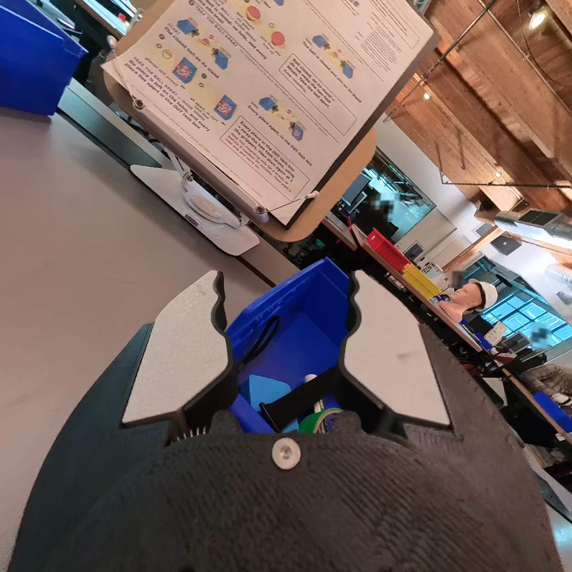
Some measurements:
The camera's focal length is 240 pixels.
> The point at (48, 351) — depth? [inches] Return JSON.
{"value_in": 6.1}
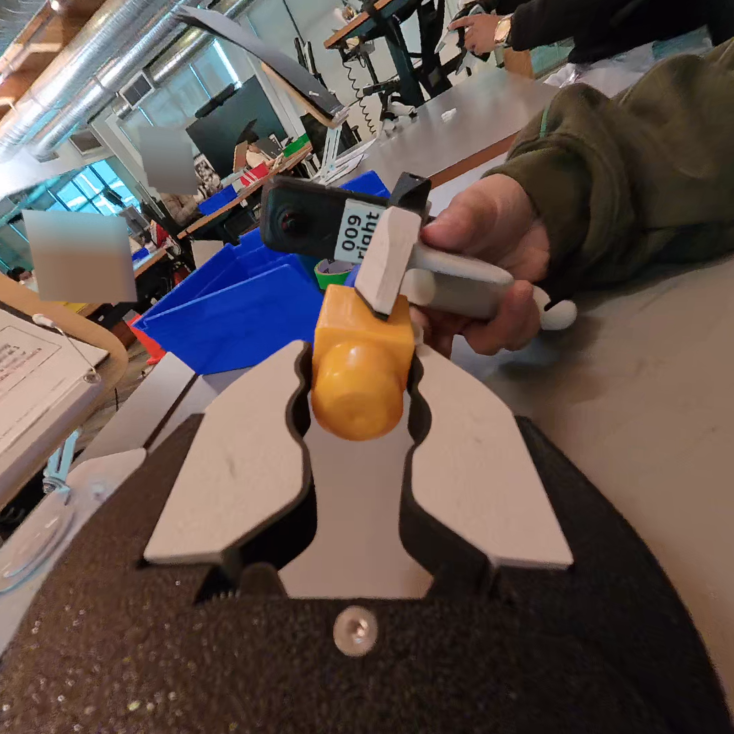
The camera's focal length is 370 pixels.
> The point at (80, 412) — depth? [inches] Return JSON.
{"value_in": 12.7}
